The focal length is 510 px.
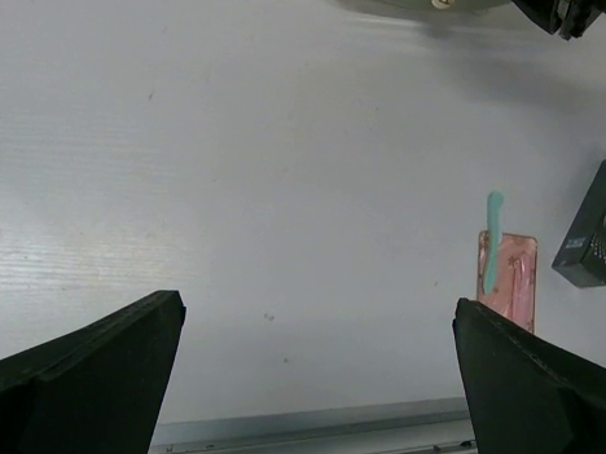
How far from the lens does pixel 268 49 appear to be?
472 mm

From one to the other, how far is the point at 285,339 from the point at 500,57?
373 millimetres

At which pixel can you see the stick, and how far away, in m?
(492, 221), 0.510 m

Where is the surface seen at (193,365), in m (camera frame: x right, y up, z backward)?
(-0.090, -0.114, -0.420)

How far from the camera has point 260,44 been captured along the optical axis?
471 millimetres

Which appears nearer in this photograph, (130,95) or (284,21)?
(130,95)

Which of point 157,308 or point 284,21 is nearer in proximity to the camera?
point 157,308

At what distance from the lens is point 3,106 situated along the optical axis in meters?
0.41

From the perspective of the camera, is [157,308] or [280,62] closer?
[157,308]

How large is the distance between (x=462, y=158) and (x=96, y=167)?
34.0 cm

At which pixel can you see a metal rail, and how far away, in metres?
[310,452], 0.442 metres

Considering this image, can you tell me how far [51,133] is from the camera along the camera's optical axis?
0.42 meters

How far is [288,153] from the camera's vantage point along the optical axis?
0.46m

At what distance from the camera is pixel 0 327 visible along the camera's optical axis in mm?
389

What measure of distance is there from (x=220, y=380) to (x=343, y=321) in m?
0.12

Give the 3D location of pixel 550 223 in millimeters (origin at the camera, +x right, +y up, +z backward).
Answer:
(266, 4, -528)

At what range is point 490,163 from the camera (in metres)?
0.52

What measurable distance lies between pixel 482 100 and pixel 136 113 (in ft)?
1.11

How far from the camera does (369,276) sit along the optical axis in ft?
1.54

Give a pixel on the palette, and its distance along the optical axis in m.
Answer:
(510,280), 0.507 m
